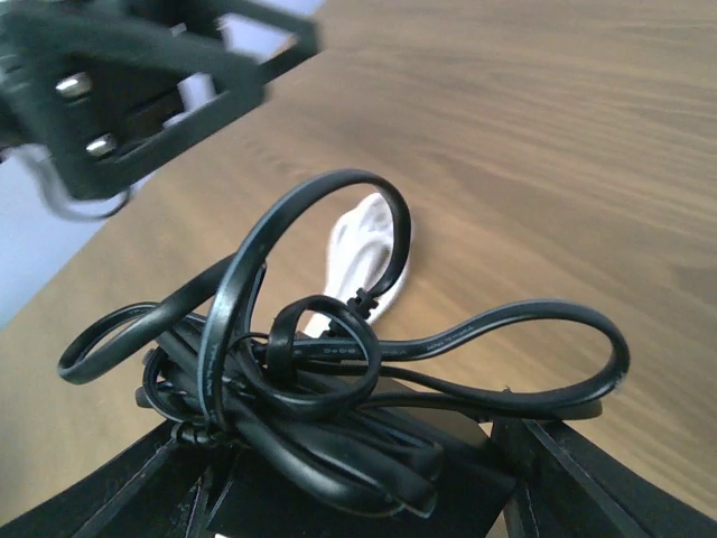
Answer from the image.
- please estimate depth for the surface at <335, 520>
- 7.9cm
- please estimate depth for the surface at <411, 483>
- 6.6cm
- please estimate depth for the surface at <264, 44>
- 61.8cm
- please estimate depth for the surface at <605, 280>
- 24.0cm
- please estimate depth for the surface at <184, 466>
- 6.8cm
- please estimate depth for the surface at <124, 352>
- 7.7cm
